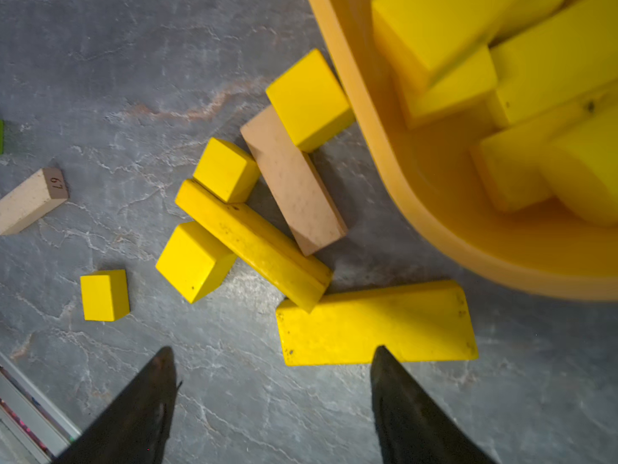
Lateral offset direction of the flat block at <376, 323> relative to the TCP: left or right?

Pretty sure it's right.

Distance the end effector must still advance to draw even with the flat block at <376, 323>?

3.7 cm.

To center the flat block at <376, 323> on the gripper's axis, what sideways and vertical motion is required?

Move the gripper 5.0 cm right and 2.2 cm down.

